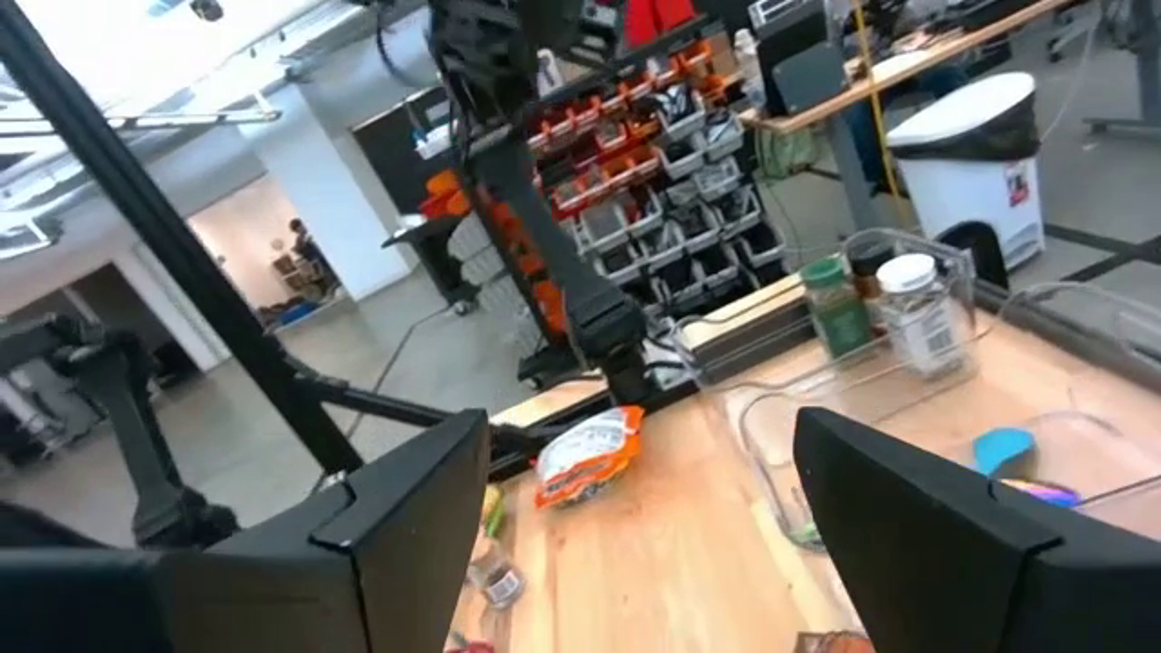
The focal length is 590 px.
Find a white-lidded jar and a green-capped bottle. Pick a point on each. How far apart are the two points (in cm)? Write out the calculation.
White-lidded jar: pixel (915, 303), depth ~ 50.8 cm
Green-capped bottle: pixel (833, 303), depth ~ 58.2 cm
Gap in the image plane ~ 4.0 cm
Depth gap = 58.2 - 50.8 = 7.4 cm
Straight-line distance = sqrt(gap in the image plane**2 + depth gap**2) = sqrt(4.0**2 + 7.4**2) = 8.4 cm
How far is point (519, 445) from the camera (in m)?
0.73
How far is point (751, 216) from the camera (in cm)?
225.8
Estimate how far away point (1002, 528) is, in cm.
6.2
